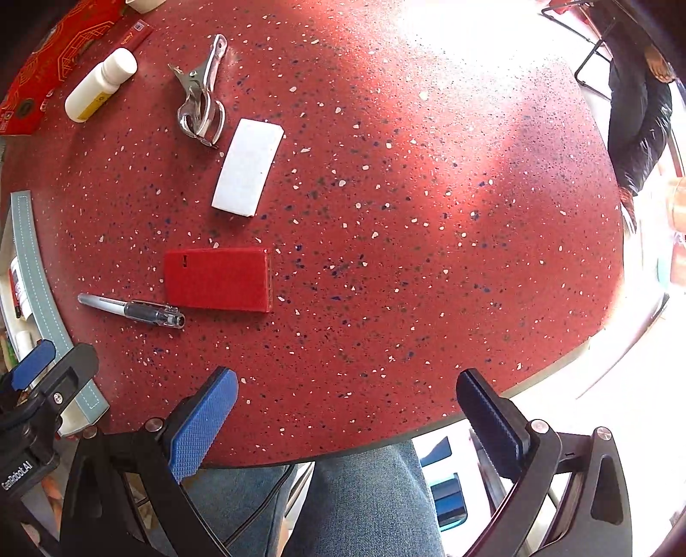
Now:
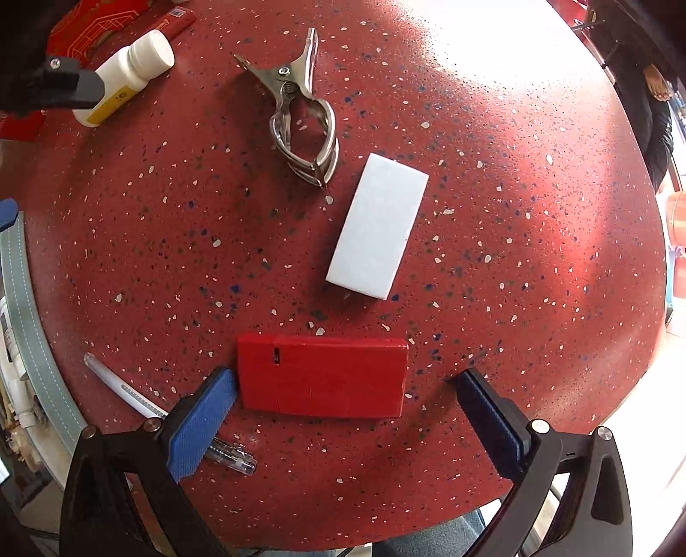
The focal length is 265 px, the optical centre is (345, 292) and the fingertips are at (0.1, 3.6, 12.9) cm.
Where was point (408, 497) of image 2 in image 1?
[306, 410]
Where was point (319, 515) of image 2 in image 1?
[236, 421]
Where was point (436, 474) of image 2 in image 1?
[325, 386]
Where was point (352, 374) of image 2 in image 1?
[228, 273]
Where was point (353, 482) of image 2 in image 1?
[253, 384]
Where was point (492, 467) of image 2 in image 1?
[387, 394]
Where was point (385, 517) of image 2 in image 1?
[291, 431]
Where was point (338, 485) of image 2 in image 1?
[243, 386]
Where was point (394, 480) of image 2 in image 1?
[287, 387]
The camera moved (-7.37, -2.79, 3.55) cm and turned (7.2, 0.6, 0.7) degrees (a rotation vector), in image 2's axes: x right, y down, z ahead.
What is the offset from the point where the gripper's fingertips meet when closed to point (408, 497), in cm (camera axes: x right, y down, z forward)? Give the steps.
In image 1: (306, 410)
Lens distortion: too large to triangulate
Depth ≈ 13.8 cm
Right of the camera ≈ 4.3 cm
Down from the camera ≈ 14.1 cm
From the fingertips = (right, down, depth) − fingertips = (4.3, 14.1, 13.8) − (0.1, 3.6, 12.9) = (4.2, 10.5, 0.9) cm
Between the fingers? no
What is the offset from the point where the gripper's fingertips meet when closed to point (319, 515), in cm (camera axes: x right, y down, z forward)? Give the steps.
In image 1: (236, 421)
Lens distortion: too large to triangulate
Depth ≈ 14.2 cm
Right of the camera ≈ -1.9 cm
Down from the camera ≈ 16.3 cm
From the fingertips = (right, down, depth) − fingertips = (-1.9, 16.3, 14.2) − (0.1, 3.6, 12.9) = (-2.0, 12.7, 1.3) cm
Between the fingers? no
